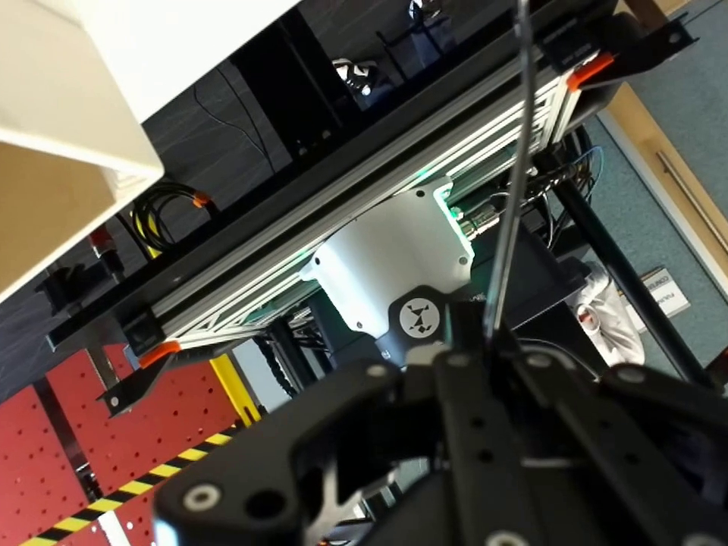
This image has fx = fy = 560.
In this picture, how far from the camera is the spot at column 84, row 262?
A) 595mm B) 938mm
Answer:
A)
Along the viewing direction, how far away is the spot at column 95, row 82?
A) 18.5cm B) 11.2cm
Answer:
A)
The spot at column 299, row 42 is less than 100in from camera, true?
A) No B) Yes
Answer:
B)
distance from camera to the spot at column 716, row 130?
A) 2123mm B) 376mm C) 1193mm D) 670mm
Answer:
A)
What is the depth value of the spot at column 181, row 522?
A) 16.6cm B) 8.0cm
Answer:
B)
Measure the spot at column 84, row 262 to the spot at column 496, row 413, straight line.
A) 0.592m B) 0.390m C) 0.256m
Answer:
A)
